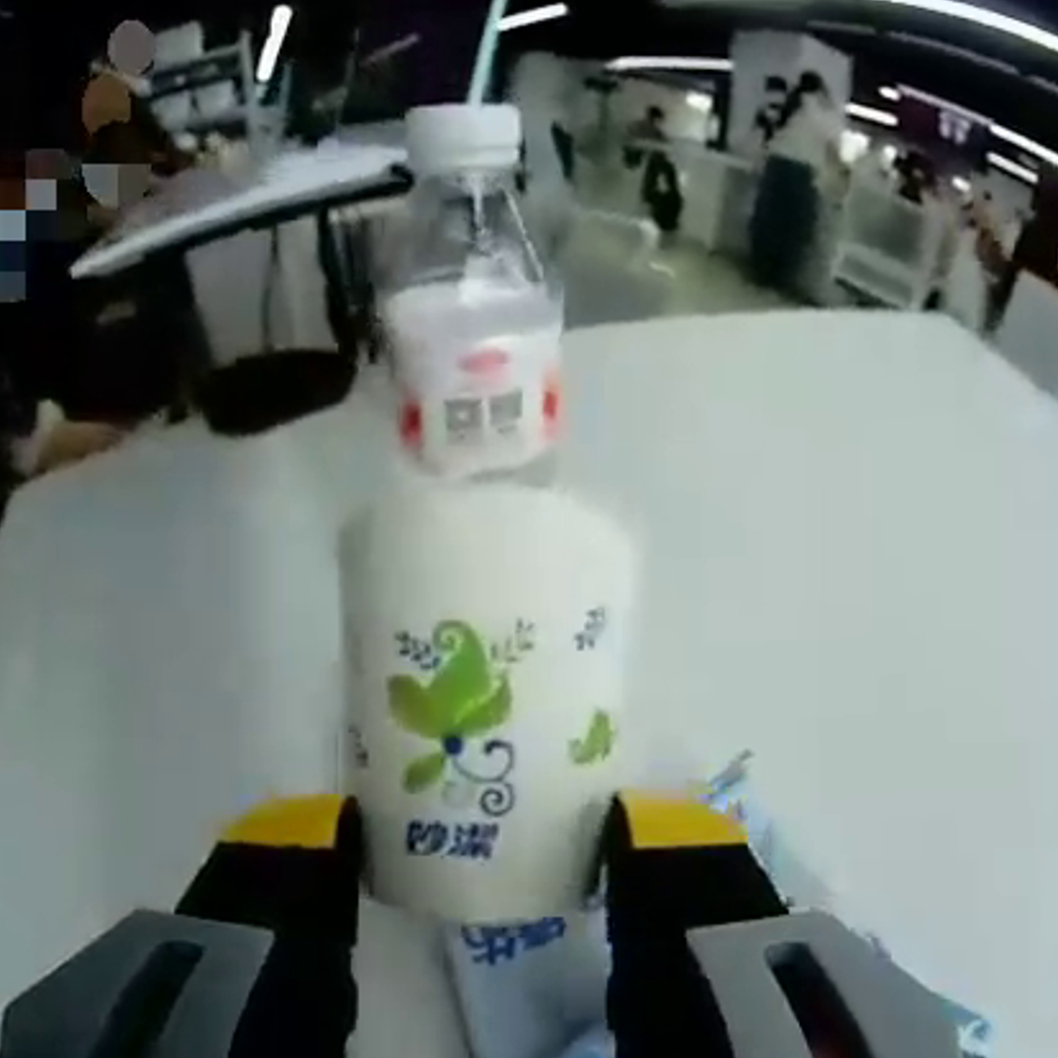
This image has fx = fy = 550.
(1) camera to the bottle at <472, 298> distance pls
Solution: About 13.8 centimetres
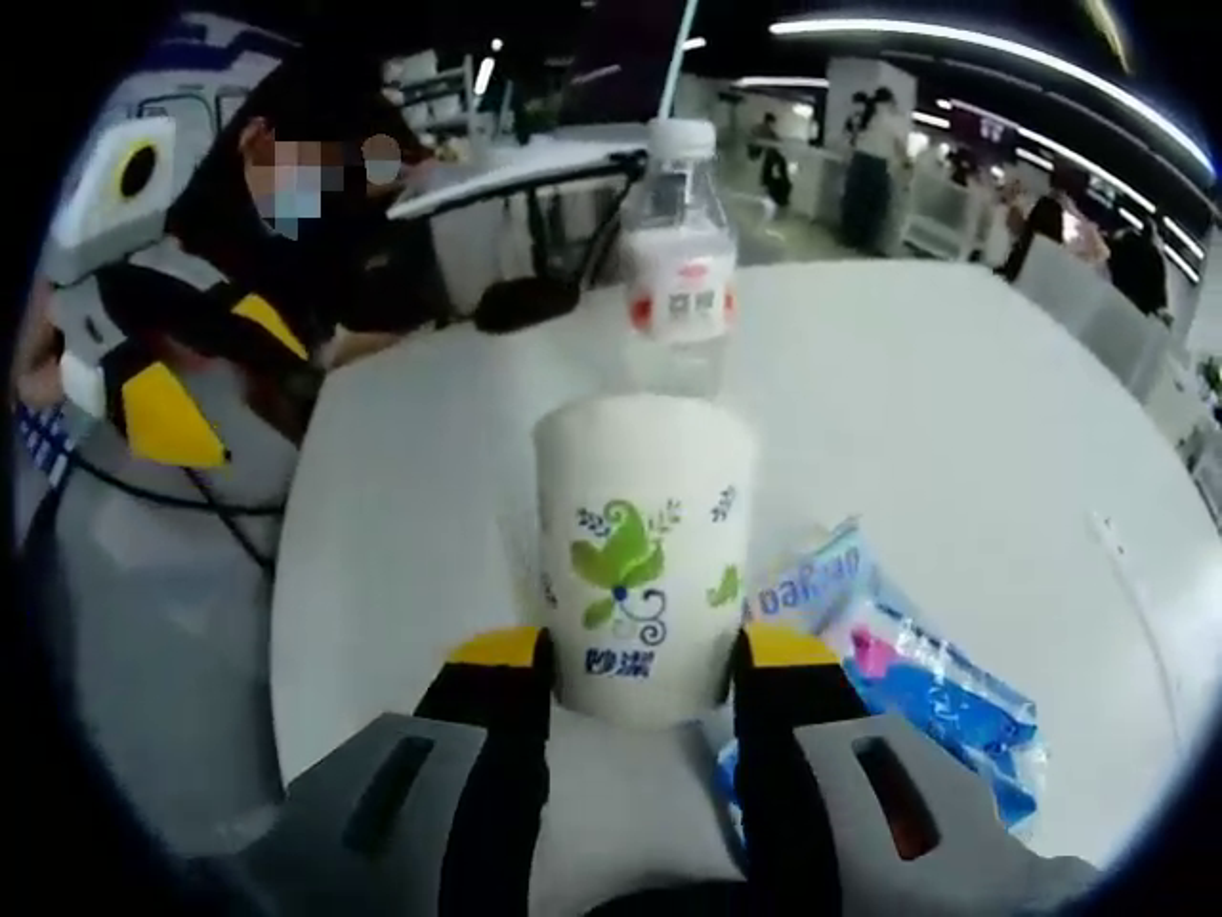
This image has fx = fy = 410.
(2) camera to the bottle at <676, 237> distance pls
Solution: About 16.9 centimetres
